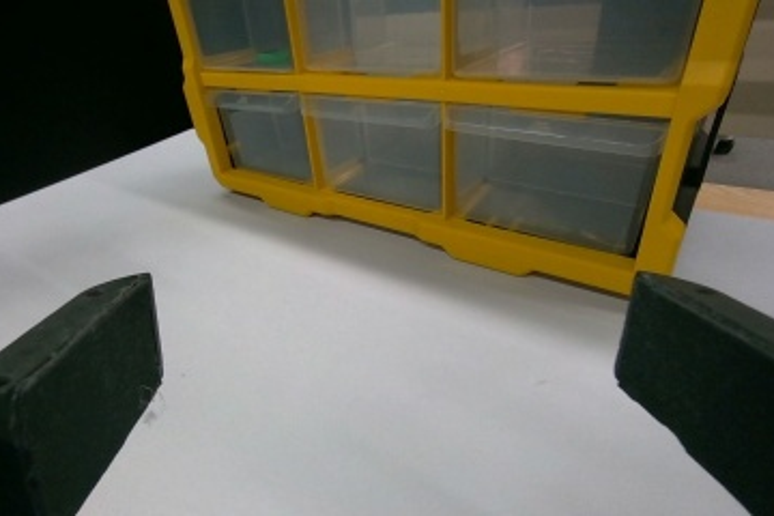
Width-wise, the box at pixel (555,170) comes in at 11.0 centimeters.
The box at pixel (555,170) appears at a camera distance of 27.1 centimeters.
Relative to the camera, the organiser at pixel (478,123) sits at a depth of 27.1 centimeters.
